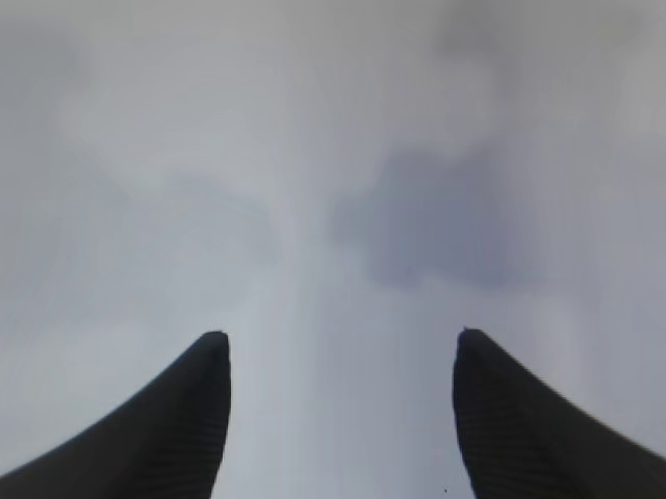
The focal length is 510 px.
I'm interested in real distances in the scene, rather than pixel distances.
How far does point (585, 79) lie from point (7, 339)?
29.9 cm

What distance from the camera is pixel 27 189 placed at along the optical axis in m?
0.242

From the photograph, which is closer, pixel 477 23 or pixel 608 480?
pixel 608 480

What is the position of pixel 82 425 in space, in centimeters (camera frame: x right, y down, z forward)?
(-11.4, 8.8, 23.5)

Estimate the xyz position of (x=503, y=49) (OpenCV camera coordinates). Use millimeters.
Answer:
(83, -90, 252)

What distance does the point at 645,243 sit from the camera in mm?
246

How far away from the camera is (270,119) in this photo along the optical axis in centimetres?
24.7

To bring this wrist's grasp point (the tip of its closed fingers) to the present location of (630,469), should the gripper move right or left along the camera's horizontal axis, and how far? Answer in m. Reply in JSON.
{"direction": "right", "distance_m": 0.036}

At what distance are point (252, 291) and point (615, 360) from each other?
0.173m

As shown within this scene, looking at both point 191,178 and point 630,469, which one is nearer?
point 630,469

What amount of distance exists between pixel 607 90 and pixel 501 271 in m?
0.103

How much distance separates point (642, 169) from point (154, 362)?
249 millimetres

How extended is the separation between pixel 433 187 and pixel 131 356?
162 millimetres

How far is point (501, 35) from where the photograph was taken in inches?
9.94

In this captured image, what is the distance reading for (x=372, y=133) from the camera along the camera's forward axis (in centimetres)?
24.7

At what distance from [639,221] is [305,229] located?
0.160 m

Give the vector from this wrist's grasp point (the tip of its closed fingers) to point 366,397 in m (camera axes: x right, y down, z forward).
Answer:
(0.013, 0.045, 0.118)

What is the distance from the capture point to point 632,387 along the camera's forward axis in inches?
9.49

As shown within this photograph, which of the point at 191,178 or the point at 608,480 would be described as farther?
the point at 191,178

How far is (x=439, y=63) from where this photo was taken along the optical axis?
25.1 centimetres

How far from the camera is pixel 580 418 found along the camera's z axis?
0.082m

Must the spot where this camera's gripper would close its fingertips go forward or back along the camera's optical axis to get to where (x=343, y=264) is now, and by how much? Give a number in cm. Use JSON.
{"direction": "forward", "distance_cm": 12.2}

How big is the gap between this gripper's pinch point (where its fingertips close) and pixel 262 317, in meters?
0.125

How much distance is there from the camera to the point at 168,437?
0.081m

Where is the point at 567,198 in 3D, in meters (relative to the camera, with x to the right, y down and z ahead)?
(0.112, -0.017, 0.247)
